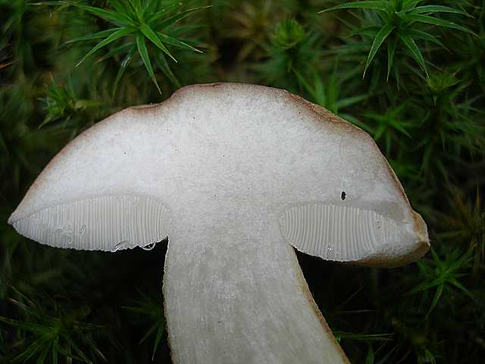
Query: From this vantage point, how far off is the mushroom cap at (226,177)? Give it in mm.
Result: Depth: 150 mm.
